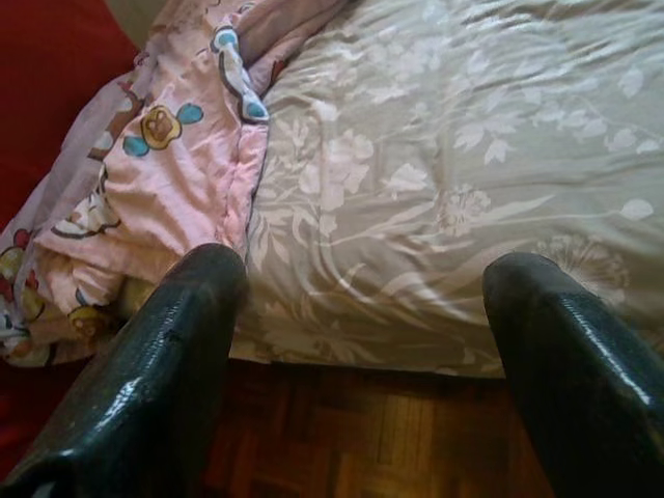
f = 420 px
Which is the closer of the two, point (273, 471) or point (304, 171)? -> point (304, 171)
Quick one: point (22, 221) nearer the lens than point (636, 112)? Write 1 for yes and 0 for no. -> 0
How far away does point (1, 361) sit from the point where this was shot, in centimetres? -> 75.6cm
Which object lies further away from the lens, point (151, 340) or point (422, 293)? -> point (422, 293)
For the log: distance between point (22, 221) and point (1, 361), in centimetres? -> 25.9cm
